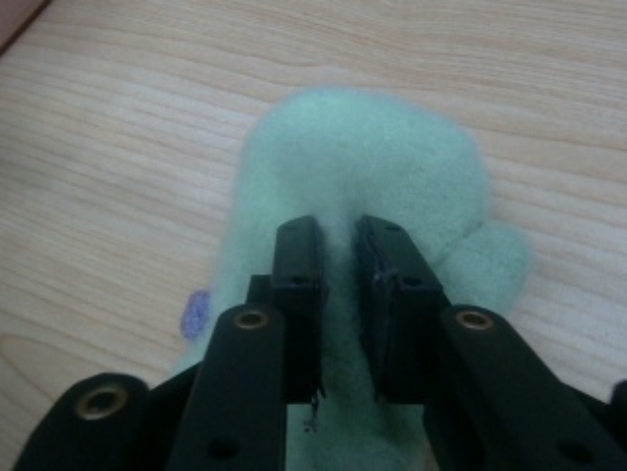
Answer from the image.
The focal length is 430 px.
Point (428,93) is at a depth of 148 millimetres.
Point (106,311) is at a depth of 124 millimetres.
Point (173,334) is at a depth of 119 millimetres.
